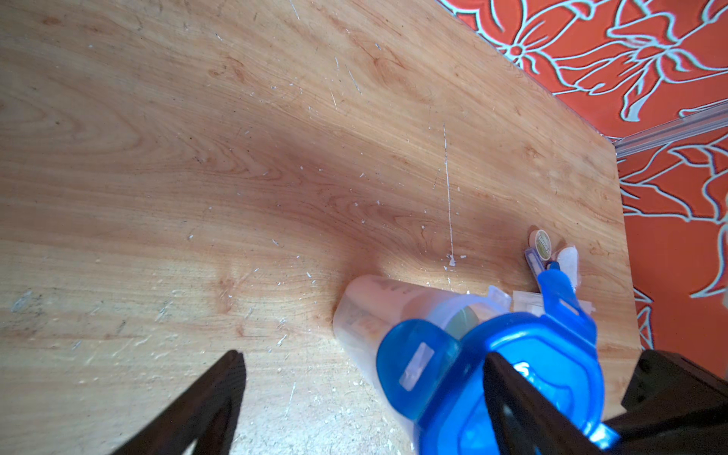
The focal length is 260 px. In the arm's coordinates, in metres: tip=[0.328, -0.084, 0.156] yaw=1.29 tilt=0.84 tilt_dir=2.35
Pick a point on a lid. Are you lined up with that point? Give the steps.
Lid: pixel (428, 365)
Spot straight below the gripper: (288, 320)
Offset right in the picture ≈ 0.033 m
Offset up in the picture ≈ -0.006 m
Picture right, in the arm's axes = (cos(yaw), sin(yaw)) = (cos(1.29), sin(1.29)) = (0.277, 0.961)
Picture up, in the arm's axes = (-sin(yaw), cos(yaw)) = (-0.961, 0.277)
Move = offset right × picture right + offset up × picture up = 0.033 × (0.277, 0.961) + (-0.006) × (-0.961, 0.277) = (0.015, 0.030) m
Target = tip + move = (0.328, -0.084) + (0.015, 0.030) = (0.343, -0.054) m
Length of the move = √(0.015² + 0.030²) = 0.034 m
Lined up (within 0.02 m)? 0.034 ≥ 0.02, so no
